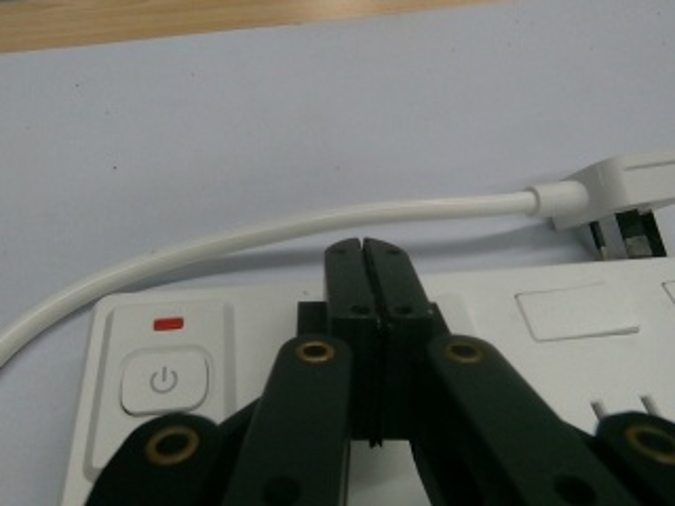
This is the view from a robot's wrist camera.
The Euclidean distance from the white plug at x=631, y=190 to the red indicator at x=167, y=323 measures 5.5 in.
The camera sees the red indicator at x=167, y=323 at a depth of 4.1 in.
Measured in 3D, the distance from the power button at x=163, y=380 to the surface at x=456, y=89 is 7.4 in.
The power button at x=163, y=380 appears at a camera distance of 3.8 in.
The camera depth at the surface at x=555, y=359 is 4.5 in.
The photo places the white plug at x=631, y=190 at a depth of 5.6 in.
